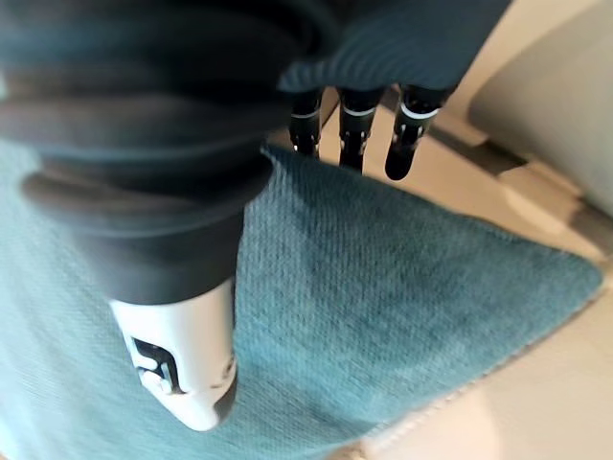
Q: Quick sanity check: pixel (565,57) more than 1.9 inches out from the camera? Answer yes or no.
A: Yes
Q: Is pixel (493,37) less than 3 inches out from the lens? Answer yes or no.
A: No
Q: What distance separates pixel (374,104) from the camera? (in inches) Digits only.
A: 4.8
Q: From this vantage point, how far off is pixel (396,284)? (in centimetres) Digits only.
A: 11.4
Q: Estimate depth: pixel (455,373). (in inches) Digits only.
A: 5.4
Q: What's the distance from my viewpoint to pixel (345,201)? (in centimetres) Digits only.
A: 11.4
